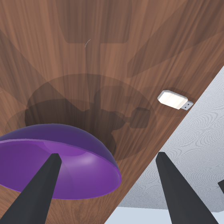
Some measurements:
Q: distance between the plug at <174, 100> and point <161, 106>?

roughly 20 mm

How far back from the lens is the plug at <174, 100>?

roughly 159 mm

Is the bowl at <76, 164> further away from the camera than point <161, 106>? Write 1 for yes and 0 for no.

1

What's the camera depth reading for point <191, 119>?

roughly 1459 mm

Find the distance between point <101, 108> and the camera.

roughly 179 mm

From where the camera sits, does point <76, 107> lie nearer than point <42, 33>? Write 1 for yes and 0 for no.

0

